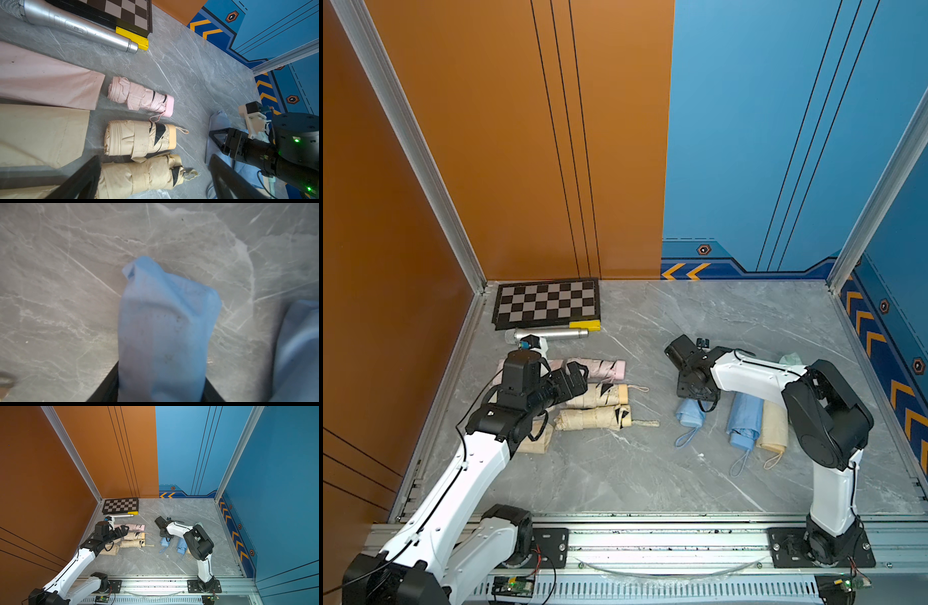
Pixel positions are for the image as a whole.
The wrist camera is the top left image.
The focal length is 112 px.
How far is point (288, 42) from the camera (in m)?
0.558
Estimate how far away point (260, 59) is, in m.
0.675
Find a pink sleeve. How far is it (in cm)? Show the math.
Position in the image: (51, 81)
Edge pixels: (39, 103), (52, 58)
Apparent size = √((52 - 39)² + (103 - 58)²) = 47 px
Physical size ≈ 7.8 cm
Depth = focal length · physical size / apparent size = 112 · 7.8 / 47 = 18.6 cm
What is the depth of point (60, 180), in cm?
17.5
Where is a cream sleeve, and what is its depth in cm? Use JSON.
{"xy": [39, 134], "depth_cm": 15.6}
